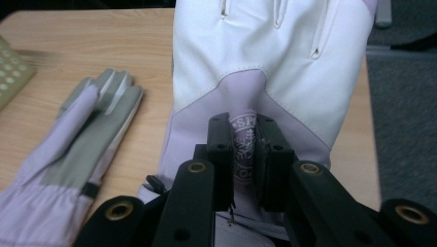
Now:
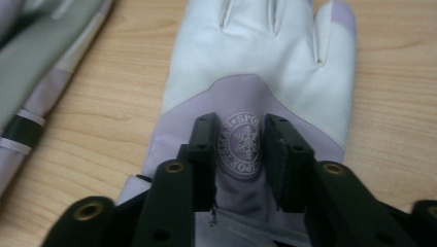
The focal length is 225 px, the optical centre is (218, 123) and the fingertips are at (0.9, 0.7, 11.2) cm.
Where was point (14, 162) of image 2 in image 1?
[85, 210]
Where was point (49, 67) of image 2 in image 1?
[105, 148]
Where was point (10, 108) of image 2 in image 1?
[85, 178]
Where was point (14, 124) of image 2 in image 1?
[86, 187]
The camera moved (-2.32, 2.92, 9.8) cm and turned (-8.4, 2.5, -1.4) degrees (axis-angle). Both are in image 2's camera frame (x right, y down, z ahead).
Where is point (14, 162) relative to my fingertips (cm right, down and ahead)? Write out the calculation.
Same point in image 1: (85, 210)
Lens distortion: small
Corrected for the turn = (85, 210) rotated by (8.4, -2.5, 1.4) degrees = (76, 172)
Disparity in x = 76 - 14 = 62 px
Pixels from centre = 76 - 218 = -142 px
Depth = (focal length * move right - pixels from centre * move ahead) / disparity = (225 * (-2.32) - (-142) * 9.8) / 62 = (-522 - (-1391.6)) / 62 = 869.6 / 62 = 14.0 cm
Right of the camera = (x - centre x) * depth / focal length = (14 - 218) * 14.0 / 225 = -12.7 cm
Down from the camera = (y - centre y) * depth / focal length = (162 - 123) * 14.0 / 225 = 2.4 cm
Offset = (right, down, depth) - fingertips = (-12.7, 2.4, 14.0) - (0.9, 0.7, 11.2) = (-13.6, 1.7, 2.8) cm
Between the fingers? no
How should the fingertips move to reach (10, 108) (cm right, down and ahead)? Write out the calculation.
Same point in image 1: (85, 178)
Lens distortion: small
Corrected for the turn = (85, 178) rotated by (8.4, -2.5, 1.4) degrees = (74, 142)
Disparity in x = 74 - 10 = 64 px
Pixels from centre = 74 - 218 = -144 px
Depth = (focal length * move right - pixels from centre * move ahead) / disparity = (225 * (-2.32) - (-144) * 9.8) / 64 = (-522 - (-1411.2)) / 64 = 889.2 / 64 = 13.9 cm
Right of the camera = (x - centre x) * depth / focal length = (10 - 218) * 13.9 / 225 = -12.8 cm
Down from the camera = (y - centre y) * depth / focal length = (108 - 123) * 13.9 / 225 = -0.9 cm
Offset = (right, down, depth) - fingertips = (-12.8, -0.9, 13.9) - (0.9, 0.7, 11.2) = (-13.7, -1.6, 2.7) cm
Between the fingers? no
